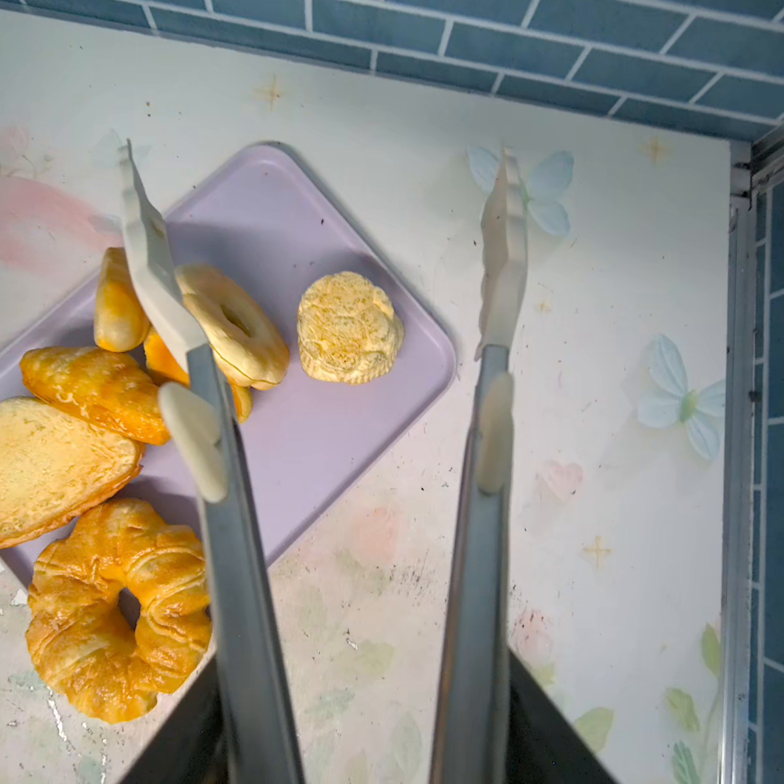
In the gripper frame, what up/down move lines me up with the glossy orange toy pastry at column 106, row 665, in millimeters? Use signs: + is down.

201

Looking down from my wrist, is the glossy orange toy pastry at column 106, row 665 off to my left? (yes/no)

yes

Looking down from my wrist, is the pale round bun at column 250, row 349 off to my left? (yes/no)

yes

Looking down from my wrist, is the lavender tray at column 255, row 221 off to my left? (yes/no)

yes

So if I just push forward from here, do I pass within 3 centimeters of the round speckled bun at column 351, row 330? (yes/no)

yes

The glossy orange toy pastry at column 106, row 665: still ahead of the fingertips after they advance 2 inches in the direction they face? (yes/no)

yes

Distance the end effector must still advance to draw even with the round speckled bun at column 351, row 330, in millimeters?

267

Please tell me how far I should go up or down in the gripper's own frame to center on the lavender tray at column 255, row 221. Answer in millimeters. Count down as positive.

-51

